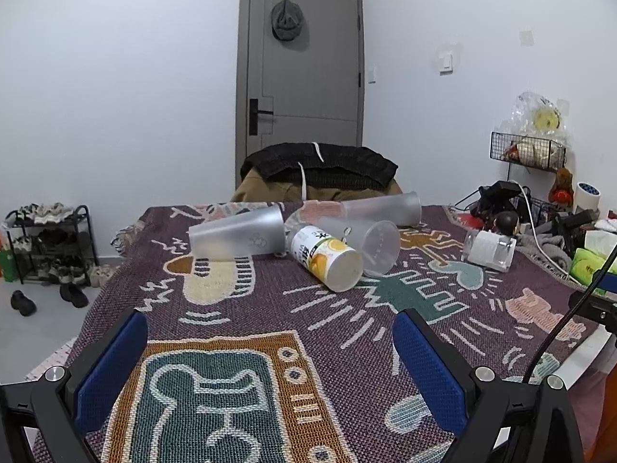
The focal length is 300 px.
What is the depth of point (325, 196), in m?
0.91
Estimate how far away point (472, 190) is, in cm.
104.4
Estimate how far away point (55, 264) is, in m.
1.58
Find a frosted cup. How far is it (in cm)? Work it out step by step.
Location: (256, 231)
Opposite edges: (190, 243), (284, 228)
Span in pixels = sqrt((284 - 190)^2 + (243 - 228)^2) = 95 px
True span ≈ 15.2 cm
Depth = focal length * true span / span in pixels = 300 * 15.2 / 95 = 48.0 cm
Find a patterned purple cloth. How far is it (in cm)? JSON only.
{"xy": [357, 428], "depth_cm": 18.6}
